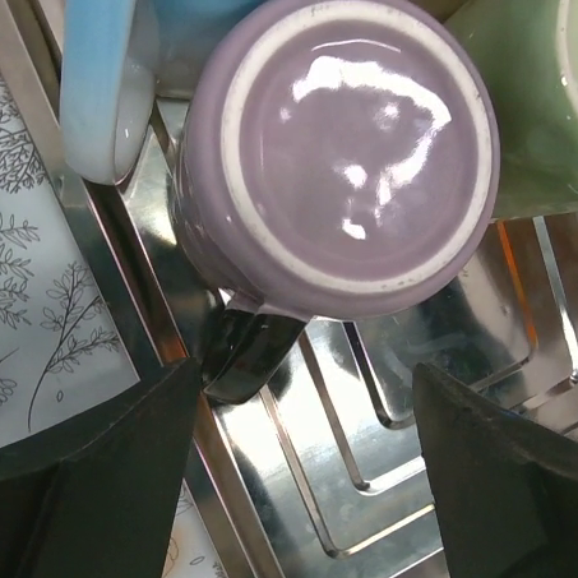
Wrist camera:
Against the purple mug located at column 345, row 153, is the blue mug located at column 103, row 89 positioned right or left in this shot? left
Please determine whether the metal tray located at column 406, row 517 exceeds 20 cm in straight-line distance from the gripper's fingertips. no
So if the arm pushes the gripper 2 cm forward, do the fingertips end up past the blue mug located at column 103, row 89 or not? no
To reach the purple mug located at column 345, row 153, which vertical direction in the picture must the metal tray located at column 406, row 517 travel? up
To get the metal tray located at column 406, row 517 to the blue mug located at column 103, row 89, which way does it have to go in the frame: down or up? up
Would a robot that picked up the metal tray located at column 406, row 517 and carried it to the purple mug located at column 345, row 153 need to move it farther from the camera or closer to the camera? closer
